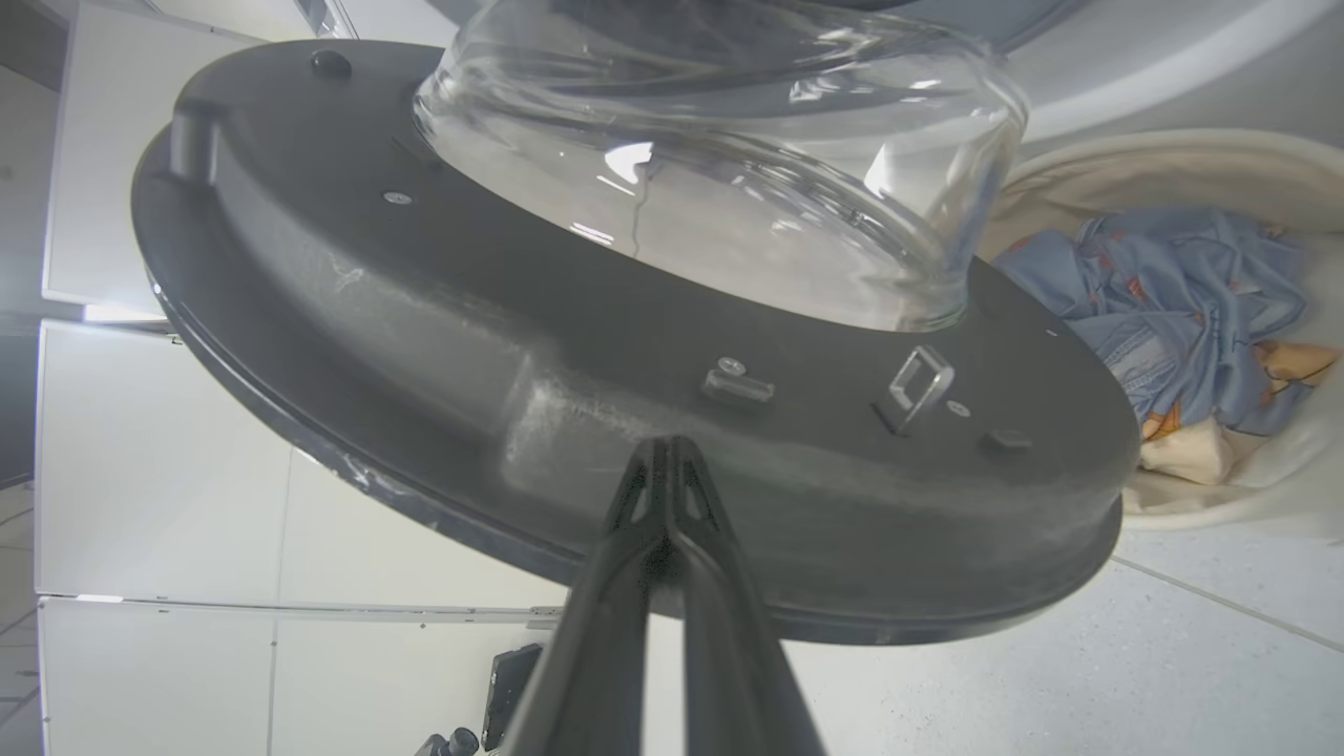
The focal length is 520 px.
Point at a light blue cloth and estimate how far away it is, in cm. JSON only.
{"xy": [1169, 285], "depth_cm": 32.7}
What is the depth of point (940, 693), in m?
0.584
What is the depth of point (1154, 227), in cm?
34.2
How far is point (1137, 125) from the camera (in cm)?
31.5
